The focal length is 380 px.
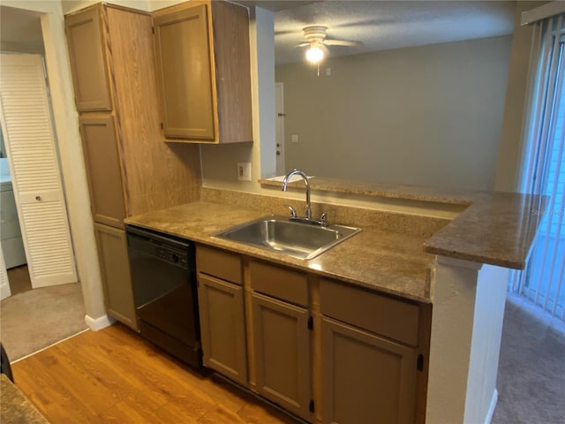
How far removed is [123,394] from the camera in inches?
84.3

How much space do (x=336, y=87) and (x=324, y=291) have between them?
4806 millimetres

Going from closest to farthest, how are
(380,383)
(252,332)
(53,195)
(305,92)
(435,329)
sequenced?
(435,329), (380,383), (252,332), (53,195), (305,92)

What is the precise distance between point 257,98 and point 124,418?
76.4 inches

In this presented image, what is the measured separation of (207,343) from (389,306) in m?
1.18

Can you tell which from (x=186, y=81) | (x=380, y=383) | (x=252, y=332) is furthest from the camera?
(x=186, y=81)

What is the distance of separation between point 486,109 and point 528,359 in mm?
3245

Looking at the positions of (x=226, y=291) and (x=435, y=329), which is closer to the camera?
(x=435, y=329)

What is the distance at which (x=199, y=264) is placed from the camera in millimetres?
2051

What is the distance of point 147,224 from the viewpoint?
2.29m

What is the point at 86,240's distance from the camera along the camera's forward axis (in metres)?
2.68

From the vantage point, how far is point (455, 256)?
108 cm

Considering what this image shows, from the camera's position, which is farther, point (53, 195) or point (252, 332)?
point (53, 195)

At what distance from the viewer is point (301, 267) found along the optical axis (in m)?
1.60

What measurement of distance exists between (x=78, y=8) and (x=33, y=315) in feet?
7.47

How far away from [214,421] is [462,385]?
1270mm

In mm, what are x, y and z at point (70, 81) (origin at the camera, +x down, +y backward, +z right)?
(-843, -2486, -1375)

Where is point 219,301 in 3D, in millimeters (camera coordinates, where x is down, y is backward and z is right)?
(471, -2018, -332)

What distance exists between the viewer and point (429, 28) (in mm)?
4004

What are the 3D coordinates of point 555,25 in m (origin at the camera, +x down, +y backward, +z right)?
(-1.36, -2.80, 1.99)

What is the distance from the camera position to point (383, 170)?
222 inches

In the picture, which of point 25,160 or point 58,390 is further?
point 25,160

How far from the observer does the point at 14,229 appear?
385 cm
